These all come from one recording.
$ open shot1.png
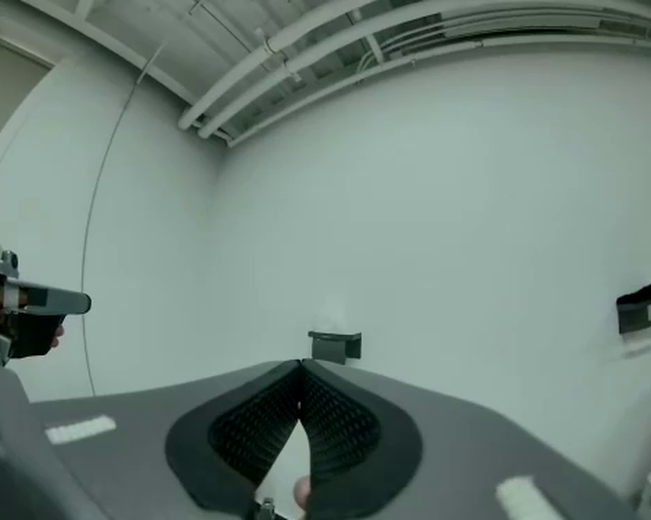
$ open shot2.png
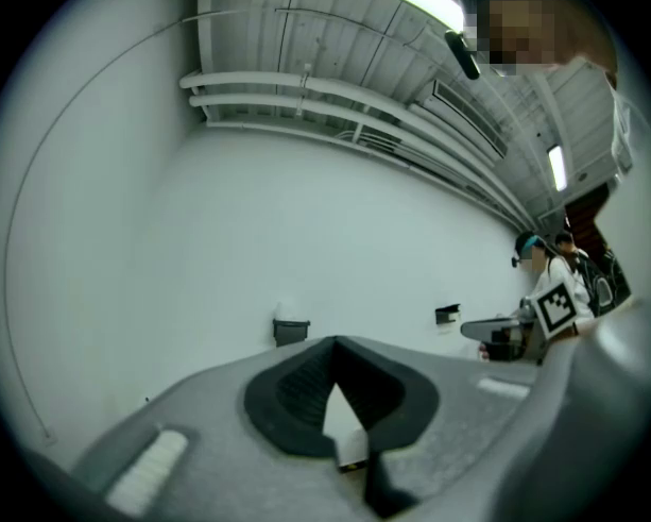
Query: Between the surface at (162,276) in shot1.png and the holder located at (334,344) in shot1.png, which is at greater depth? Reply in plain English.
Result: Of the surface at (162,276) in shot1.png and the holder located at (334,344) in shot1.png, the camera is farther from the surface at (162,276) in shot1.png.
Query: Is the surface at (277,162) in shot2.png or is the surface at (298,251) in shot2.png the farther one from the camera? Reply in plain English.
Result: As for the surface at (277,162) in shot2.png and the surface at (298,251) in shot2.png, the farther away is the surface at (277,162) in shot2.png.
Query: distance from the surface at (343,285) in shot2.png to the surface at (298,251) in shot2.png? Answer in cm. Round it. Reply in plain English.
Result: The surface at (343,285) in shot2.png and the surface at (298,251) in shot2.png are 39 centimetres apart.
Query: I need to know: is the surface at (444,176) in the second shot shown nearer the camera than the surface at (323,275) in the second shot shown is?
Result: No
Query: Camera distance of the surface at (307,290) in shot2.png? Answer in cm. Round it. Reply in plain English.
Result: The surface at (307,290) in shot2.png has a depth from the camera of 102 centimetres.
